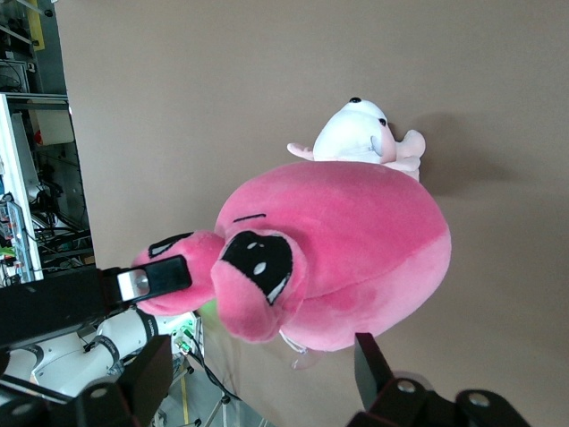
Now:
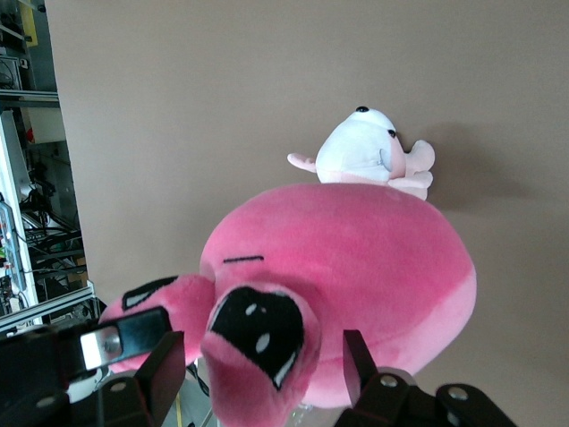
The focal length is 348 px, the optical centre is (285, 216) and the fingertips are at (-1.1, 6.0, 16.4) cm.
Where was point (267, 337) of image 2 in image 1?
[263, 264]
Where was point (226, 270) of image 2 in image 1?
[235, 227]
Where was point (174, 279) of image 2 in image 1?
[191, 234]
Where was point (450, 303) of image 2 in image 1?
[423, 256]
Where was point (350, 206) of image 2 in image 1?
[341, 175]
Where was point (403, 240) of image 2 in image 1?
[383, 202]
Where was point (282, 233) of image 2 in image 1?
[282, 195]
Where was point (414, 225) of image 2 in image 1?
[394, 191]
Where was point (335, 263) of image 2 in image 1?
[323, 218]
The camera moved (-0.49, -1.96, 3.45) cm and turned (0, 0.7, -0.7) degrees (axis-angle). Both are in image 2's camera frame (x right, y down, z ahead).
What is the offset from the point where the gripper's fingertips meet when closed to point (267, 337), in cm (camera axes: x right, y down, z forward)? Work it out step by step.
In image 1: (263, 264)
Lens distortion: small
With the camera's turn undone = (263, 264) rotated by (0, -0.7, 0.7) degrees = (258, 264)
Shift in y = 264 − 337 = -73 px
Pixels from centre = 264 − 216 = 48 px
Depth = (focal length × move down − pixels from centre × move ahead) ÷ shift = (348 × (-1.96) − 48 × 3.45) ÷ (-73) = (-682.08 − 165.6) ÷ (-73) = -847.68 ÷ (-73) = 11.6 cm
Right of the camera = (x − centre x) × depth ÷ focal length = (267 − 285) × 11.6 ÷ 348 = -0.6 cm
Down from the camera = (y − centre y) × depth ÷ focal length = (337 − 216) × 11.6 ÷ 348 = 4.0 cm
Offset = (right, down, depth) − fingertips = (-0.6, 4.0, 11.6) − (-1.1, 6.0, 16.4) = (0.5, -2.0, -4.8) cm
Is that point where the fingertips would close? no
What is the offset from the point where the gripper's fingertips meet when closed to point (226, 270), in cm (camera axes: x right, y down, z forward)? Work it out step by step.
In image 1: (235, 227)
Lens distortion: small
With the camera's turn undone = (235, 227) rotated by (0, -0.7, 0.7) degrees = (231, 226)
Shift in y = 226 − 270 = -44 px
Pixels from centre = 226 − 216 = 10 px
Depth = (focal length × move down − pixels from centre × move ahead) ÷ shift = (348 × (-1.96) − 10 × 3.45) ÷ (-44) = (-682.08 − 34.5) ÷ (-44) = -716.58 ÷ (-44) = 16.3 cm
Right of the camera = (x − centre x) × depth ÷ focal length = (226 − 285) × 16.3 ÷ 348 = -2.8 cm
Down from the camera = (y − centre y) × depth ÷ focal length = (270 − 216) × 16.3 ÷ 348 = 2.5 cm
Offset = (right, down, depth) − fingertips = (-2.8, 2.5, 16.3) − (-1.1, 6.0, 16.4) = (-1.7, -3.5, -0.1) cm
Is that point where the fingertips would close? no
